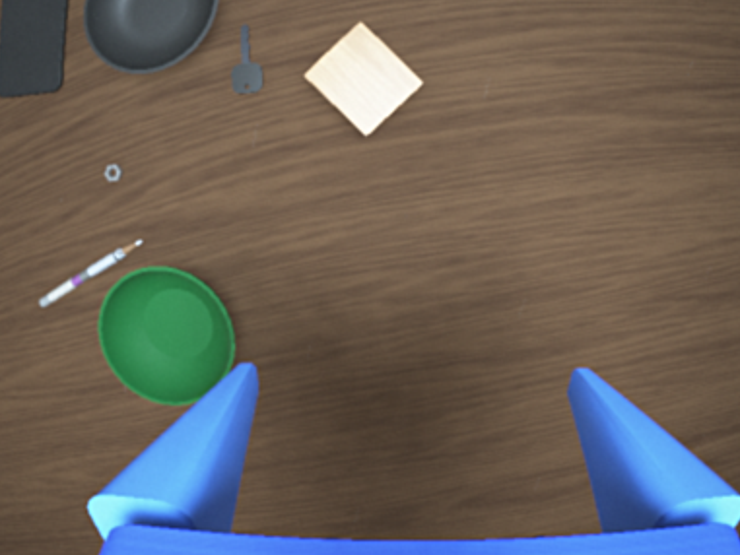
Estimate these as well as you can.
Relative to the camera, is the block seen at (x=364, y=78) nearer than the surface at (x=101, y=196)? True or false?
true

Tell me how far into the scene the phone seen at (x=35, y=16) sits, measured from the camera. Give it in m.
around 0.387 m

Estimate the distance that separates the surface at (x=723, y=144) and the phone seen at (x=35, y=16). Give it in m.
around 0.603 m

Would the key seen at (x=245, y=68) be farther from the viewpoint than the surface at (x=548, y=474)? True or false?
false

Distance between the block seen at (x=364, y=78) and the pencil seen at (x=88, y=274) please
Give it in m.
around 0.285 m

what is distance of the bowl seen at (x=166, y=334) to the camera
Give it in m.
around 0.463 m

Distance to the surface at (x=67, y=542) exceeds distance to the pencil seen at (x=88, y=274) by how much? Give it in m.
around 0.090 m

